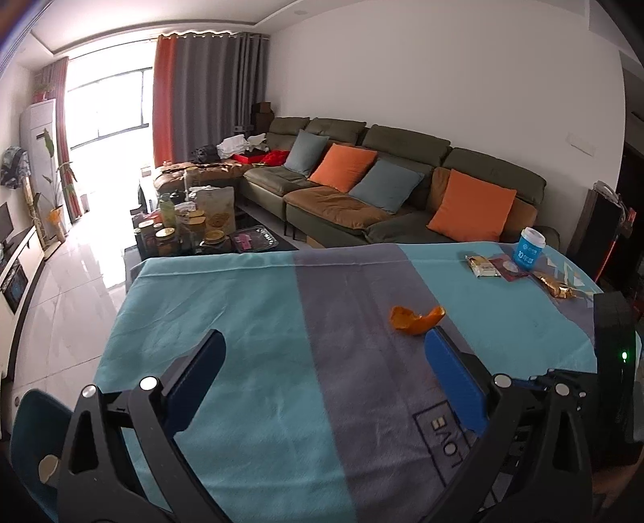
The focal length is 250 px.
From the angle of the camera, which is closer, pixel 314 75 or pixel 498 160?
pixel 498 160

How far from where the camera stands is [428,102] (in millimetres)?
1509

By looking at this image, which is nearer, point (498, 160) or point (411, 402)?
point (411, 402)

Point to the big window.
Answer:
(107, 108)

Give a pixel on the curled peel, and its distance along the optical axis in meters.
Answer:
(416, 319), 0.235 meters

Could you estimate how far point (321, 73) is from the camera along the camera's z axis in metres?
2.189

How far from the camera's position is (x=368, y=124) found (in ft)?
6.511

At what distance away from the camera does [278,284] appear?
0.280 metres

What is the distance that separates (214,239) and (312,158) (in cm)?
142.9

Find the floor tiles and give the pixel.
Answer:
[76, 257]

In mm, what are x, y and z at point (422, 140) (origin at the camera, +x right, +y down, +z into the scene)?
(694, -852, 1529)

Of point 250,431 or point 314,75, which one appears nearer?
point 250,431

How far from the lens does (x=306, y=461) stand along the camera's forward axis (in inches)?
4.94

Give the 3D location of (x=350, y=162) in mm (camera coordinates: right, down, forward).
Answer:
(188, -717, 1729)

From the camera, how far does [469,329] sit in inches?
9.66

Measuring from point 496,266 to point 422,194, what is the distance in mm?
1249

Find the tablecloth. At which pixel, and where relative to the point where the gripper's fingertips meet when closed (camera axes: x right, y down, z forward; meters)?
(226, 305), offset (-0.104, 0.013, 0.112)

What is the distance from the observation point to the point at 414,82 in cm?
151.6

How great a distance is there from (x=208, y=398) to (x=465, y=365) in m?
0.178

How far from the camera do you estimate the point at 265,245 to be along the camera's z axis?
95.1 cm

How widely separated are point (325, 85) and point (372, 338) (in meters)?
2.788
